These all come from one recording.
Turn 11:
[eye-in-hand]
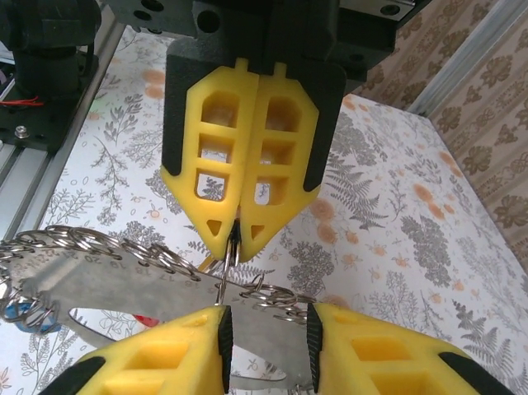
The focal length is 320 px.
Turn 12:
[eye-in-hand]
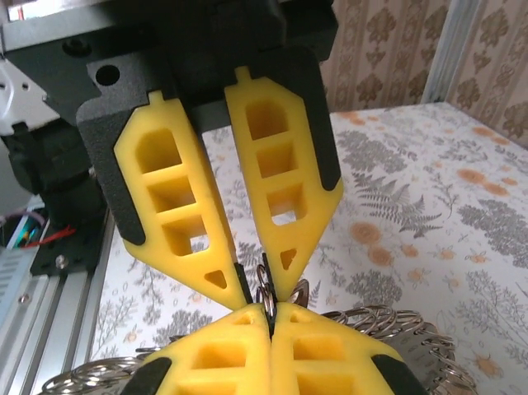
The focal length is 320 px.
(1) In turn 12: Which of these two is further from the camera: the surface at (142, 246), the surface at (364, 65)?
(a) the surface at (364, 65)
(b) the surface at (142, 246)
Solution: a
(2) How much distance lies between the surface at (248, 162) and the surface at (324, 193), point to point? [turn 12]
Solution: 2.3 centimetres
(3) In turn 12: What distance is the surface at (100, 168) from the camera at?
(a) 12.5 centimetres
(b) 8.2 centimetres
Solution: b
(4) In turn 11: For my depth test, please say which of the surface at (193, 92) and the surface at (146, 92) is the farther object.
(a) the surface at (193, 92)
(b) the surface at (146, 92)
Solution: b
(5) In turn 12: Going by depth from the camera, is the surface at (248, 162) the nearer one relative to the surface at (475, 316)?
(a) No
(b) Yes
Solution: b
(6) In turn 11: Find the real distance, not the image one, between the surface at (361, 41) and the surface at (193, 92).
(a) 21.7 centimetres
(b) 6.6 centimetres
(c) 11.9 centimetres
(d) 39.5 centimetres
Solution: b
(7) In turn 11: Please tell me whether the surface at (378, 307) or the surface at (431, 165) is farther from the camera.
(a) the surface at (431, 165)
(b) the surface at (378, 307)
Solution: a
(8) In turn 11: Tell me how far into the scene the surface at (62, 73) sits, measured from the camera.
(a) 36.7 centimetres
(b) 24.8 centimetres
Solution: a
